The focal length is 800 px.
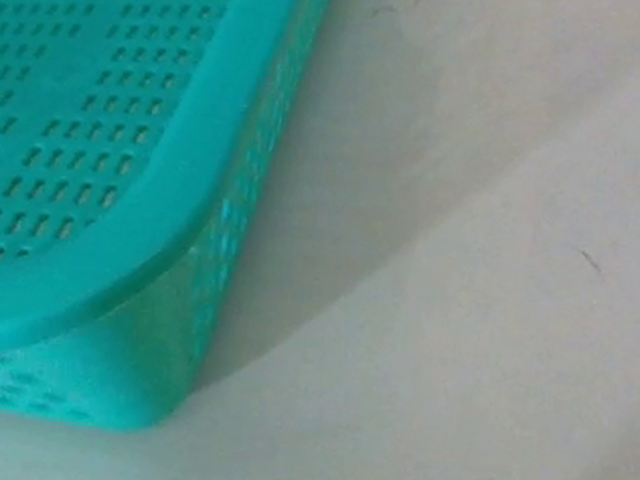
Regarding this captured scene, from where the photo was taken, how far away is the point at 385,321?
0.222 meters

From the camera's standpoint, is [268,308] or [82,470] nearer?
[82,470]

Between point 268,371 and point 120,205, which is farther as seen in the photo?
point 268,371

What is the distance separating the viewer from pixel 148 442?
206mm

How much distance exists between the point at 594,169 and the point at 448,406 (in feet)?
0.312

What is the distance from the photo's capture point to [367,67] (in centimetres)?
29.6

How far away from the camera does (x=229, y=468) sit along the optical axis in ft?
0.653

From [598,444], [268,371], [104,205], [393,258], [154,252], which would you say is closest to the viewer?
[154,252]

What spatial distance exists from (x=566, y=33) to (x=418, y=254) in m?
0.120

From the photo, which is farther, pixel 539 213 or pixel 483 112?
pixel 483 112

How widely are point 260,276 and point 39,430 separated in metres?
0.073

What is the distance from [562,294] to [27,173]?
0.589 ft

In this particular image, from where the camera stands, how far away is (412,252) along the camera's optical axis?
0.775 feet

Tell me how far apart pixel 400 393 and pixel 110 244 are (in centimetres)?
11.6

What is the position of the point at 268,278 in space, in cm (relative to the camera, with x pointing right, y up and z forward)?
(-1.5, -1.1, 23.5)

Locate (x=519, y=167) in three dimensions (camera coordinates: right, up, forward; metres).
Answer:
(0.063, 0.023, 0.255)

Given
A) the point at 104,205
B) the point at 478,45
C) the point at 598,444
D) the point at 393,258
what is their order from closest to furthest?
the point at 598,444 < the point at 393,258 < the point at 104,205 < the point at 478,45

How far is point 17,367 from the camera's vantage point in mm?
160

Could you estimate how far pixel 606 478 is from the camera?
0.618 feet

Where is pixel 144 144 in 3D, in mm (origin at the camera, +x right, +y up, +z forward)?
(-61, 33, 275)

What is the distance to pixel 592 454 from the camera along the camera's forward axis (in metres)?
0.192

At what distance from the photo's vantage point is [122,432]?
208 millimetres

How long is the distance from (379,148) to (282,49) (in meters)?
0.128
